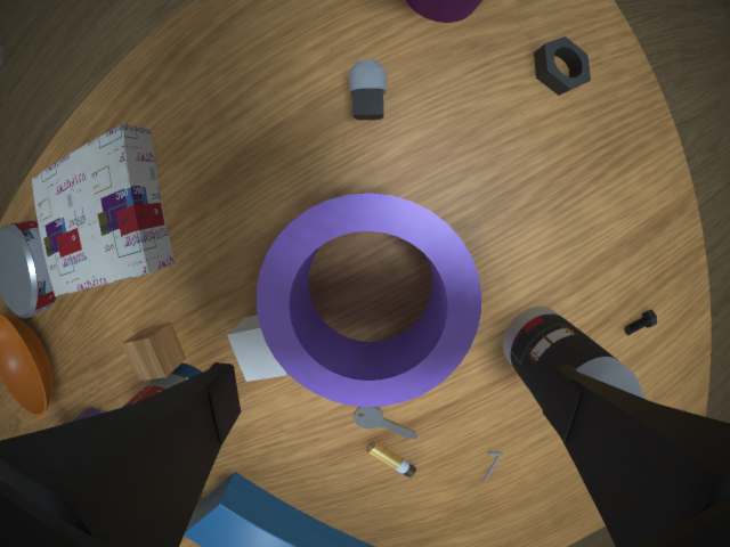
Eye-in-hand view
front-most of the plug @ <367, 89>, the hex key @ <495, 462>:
the plug
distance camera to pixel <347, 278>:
207 mm
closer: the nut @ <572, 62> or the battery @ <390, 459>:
the nut
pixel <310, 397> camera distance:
228 mm
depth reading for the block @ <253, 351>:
190 mm
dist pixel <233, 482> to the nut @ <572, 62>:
406 mm
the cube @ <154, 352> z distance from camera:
193 mm
